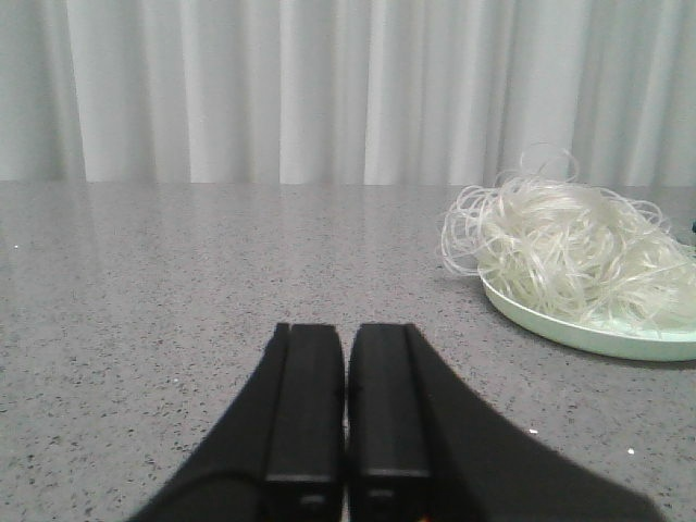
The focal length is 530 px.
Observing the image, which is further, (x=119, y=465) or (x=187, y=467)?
(x=119, y=465)

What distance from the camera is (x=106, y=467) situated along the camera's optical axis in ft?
0.776

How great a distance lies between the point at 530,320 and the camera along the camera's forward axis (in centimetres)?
34.6

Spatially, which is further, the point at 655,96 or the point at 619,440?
the point at 655,96

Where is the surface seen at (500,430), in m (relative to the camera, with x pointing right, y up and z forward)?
(0.021, -0.027, 0.076)

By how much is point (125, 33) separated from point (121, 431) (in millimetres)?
653

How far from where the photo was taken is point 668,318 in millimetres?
354

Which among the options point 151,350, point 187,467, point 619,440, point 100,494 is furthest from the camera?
point 151,350

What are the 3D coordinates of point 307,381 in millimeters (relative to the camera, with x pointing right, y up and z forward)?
(-7, -25, 93)

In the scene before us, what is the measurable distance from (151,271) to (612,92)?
696 millimetres

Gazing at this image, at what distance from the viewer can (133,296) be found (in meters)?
0.412

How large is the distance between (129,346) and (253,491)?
0.303 m

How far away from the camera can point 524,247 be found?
0.368 m

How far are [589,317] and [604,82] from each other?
56.1 centimetres

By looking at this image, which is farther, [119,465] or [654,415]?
[654,415]

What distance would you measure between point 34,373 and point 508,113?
70.8 cm

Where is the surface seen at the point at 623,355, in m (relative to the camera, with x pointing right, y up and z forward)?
(0.164, -0.071, 0.322)

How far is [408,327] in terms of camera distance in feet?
0.375

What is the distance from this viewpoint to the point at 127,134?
2.602 ft

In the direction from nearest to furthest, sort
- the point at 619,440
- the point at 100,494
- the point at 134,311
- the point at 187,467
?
the point at 187,467, the point at 100,494, the point at 619,440, the point at 134,311

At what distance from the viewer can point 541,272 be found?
1.160 ft

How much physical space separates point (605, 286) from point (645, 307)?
1.08 inches

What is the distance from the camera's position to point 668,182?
0.826 m
